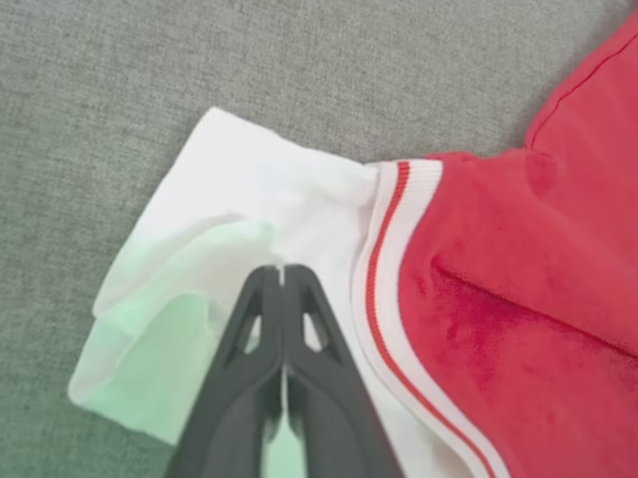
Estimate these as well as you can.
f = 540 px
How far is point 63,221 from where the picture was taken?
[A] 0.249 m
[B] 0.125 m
B
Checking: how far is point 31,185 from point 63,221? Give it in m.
0.011 m
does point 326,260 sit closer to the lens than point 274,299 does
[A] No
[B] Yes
A
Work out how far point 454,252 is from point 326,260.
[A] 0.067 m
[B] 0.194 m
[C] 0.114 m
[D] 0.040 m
D
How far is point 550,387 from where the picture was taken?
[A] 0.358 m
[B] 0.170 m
B
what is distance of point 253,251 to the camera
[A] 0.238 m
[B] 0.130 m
B
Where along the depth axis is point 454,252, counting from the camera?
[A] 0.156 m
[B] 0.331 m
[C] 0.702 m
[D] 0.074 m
A
